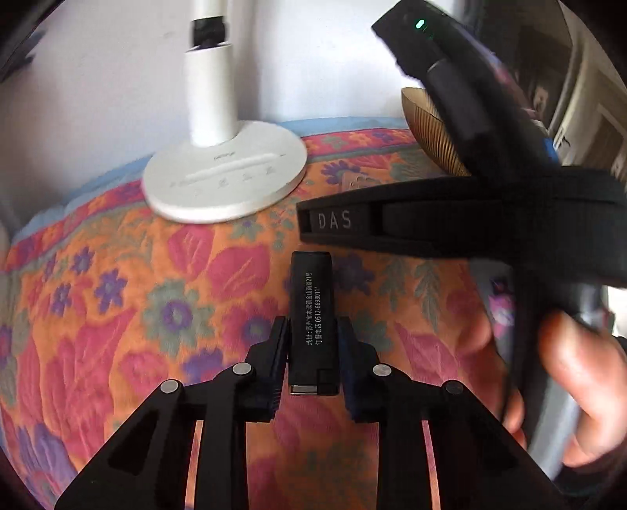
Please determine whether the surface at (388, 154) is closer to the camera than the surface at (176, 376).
No.
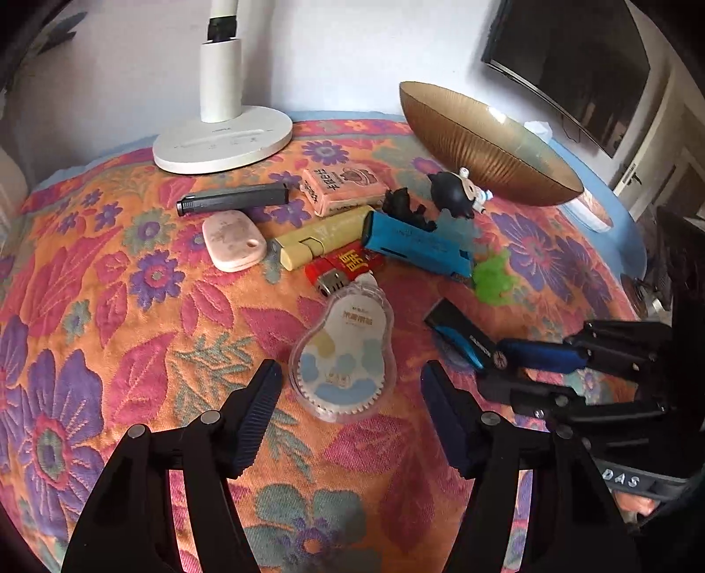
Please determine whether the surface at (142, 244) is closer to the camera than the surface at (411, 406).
No.
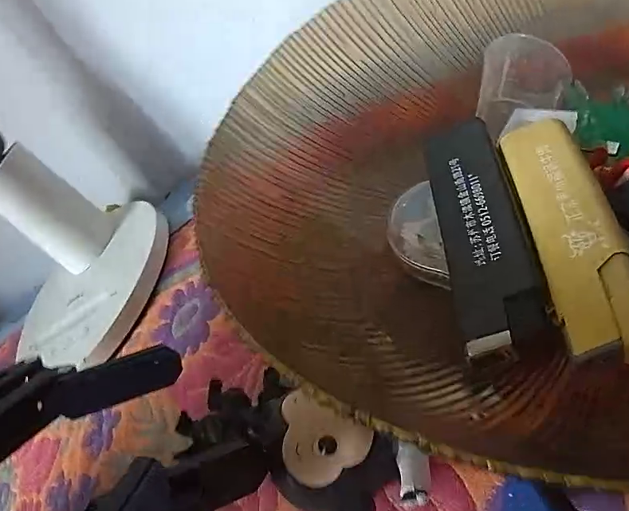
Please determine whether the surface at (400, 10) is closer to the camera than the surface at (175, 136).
Yes.
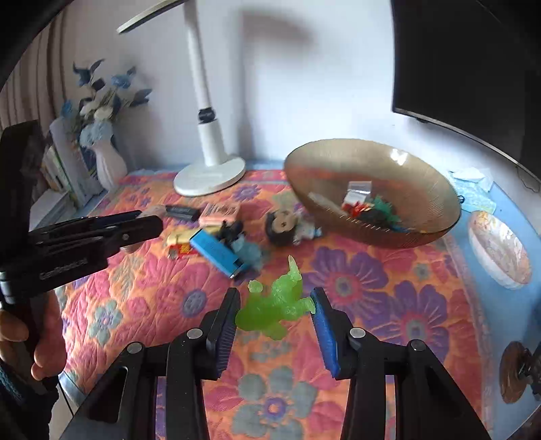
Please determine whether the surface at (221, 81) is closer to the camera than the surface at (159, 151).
Yes.
